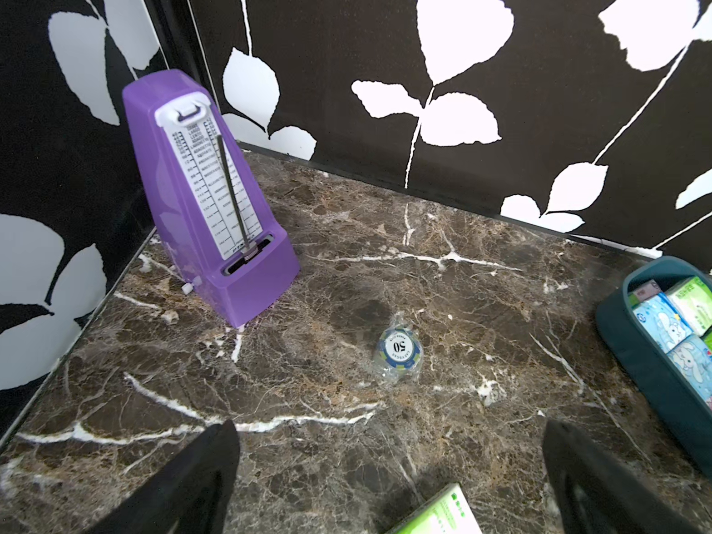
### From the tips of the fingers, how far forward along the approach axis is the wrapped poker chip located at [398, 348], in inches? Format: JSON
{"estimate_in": 6.2}

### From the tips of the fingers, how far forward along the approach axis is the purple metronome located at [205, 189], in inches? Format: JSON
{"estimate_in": 6.2}

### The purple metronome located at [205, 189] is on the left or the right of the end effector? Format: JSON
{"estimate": "left"}

